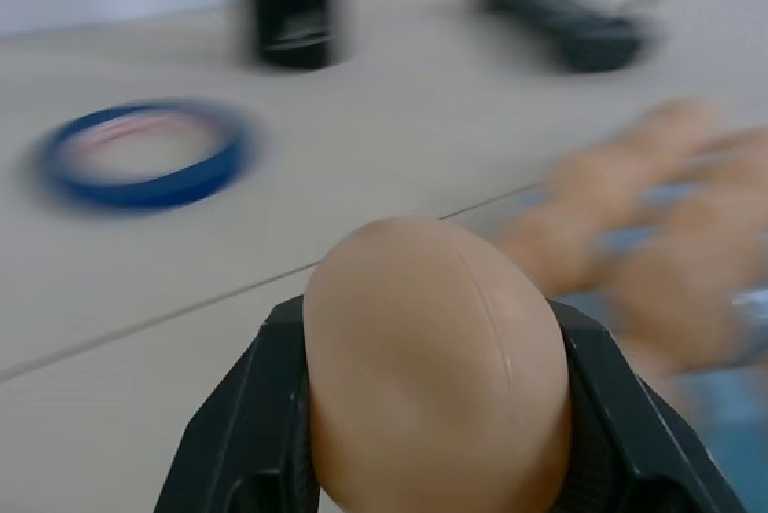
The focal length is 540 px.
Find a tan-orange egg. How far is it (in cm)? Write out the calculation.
Position in the image: (440, 392)
Opposite edges: (311, 394), (566, 376)
Size in the image = sqrt((566 - 311)^2 + (394 - 376)^2) = 256 px
Physical size ≈ 3.2 cm
Depth = focal length * physical size / size in the image = 540 * 3.2 / 256 = 6.8 cm
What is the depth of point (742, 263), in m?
0.183
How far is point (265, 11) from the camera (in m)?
0.393
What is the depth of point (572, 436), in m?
0.069
